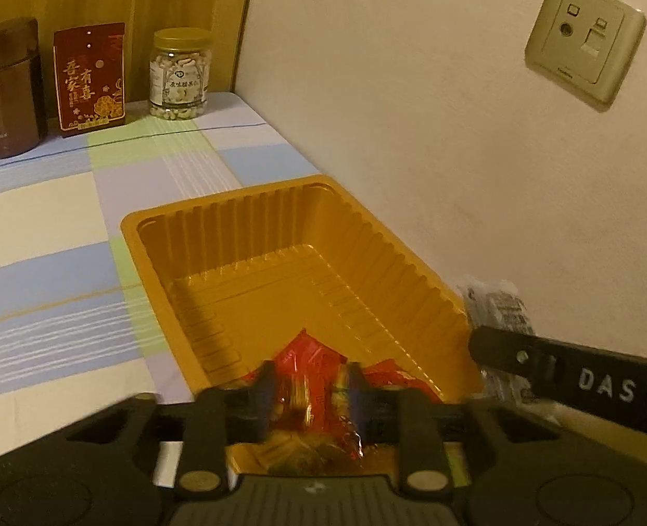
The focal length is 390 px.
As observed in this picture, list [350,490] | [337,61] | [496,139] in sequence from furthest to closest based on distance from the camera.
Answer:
1. [337,61]
2. [496,139]
3. [350,490]

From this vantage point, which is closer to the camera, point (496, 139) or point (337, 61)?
point (496, 139)

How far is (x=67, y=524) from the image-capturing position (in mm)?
40

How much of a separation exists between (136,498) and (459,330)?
10.97 inches

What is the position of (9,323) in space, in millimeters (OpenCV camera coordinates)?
(-271, 50, 252)

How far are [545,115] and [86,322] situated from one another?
1.353 feet

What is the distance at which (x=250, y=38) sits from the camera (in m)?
0.60

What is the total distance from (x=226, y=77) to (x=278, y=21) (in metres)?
0.18

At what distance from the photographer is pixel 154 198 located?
412mm

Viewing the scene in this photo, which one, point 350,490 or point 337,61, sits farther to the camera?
point 337,61

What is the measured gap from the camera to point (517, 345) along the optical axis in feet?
0.48

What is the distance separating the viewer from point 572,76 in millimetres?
229

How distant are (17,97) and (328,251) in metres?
0.48

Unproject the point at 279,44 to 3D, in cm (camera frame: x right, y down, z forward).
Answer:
(-6.7, -34.4, 54.0)

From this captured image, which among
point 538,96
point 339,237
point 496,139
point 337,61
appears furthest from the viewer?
point 337,61

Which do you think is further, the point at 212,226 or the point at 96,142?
the point at 96,142

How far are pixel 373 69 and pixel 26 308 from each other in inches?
17.06

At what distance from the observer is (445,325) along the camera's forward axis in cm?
30.1

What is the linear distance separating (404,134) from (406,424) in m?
0.36

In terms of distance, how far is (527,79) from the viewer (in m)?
0.27

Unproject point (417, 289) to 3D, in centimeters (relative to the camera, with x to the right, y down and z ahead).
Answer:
(7.8, 2.2, 31.9)

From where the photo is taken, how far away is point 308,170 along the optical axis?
20.65 inches

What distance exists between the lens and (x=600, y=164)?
236 millimetres
